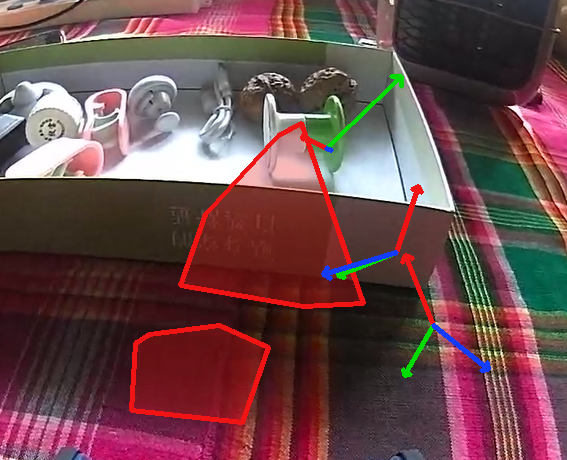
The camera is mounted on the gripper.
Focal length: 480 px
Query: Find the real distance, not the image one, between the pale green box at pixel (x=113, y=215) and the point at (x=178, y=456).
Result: It comes to 7.9 cm.
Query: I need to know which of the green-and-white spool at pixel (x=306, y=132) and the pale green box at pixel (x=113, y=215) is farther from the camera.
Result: The green-and-white spool, I'd say.
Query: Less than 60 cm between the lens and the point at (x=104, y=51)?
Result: Yep.
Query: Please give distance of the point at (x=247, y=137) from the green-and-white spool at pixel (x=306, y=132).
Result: About 4.4 cm, straight-line.
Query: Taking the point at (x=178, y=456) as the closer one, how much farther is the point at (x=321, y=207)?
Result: It's 3.0 cm farther away.
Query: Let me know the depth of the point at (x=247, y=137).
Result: It's roughly 23.3 cm from the lens.
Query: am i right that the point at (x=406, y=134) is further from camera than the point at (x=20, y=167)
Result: Yep.
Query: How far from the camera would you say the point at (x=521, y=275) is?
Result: 17.8 cm from the camera.
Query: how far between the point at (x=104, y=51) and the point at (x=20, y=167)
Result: Around 12.2 cm, point to point.
